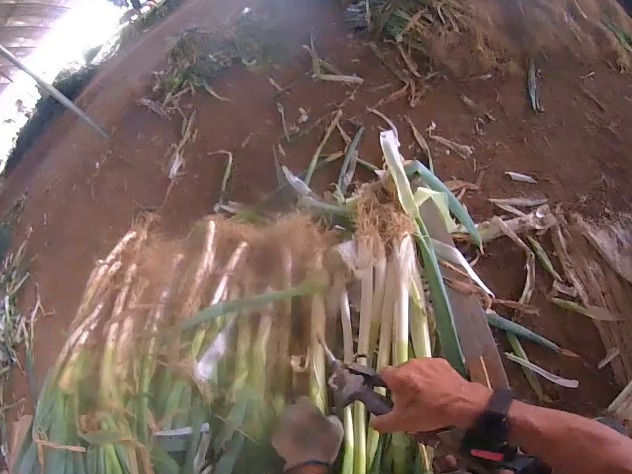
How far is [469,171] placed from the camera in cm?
96.2

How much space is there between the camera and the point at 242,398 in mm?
557

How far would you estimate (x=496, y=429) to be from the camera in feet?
0.915

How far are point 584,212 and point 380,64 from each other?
1024 mm

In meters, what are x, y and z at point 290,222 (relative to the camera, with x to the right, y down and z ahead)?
(-0.054, -0.032, 0.747)

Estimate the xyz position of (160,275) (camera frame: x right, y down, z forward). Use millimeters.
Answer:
(-351, 80, 736)

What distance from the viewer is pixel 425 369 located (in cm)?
36.5

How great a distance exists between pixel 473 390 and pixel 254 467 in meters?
0.354

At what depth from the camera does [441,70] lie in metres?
1.203

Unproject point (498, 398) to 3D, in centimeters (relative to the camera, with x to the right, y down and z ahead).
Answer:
(19.7, 15.9, 30.4)

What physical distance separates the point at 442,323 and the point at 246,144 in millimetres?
1165

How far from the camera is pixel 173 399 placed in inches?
22.68

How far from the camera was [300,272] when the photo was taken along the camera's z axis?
68.0 cm

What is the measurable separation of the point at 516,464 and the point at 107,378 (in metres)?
0.705

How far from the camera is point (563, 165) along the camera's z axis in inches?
32.98

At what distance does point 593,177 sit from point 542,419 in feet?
2.815

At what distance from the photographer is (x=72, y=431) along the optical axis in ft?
1.621

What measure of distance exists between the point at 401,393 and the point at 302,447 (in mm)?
171
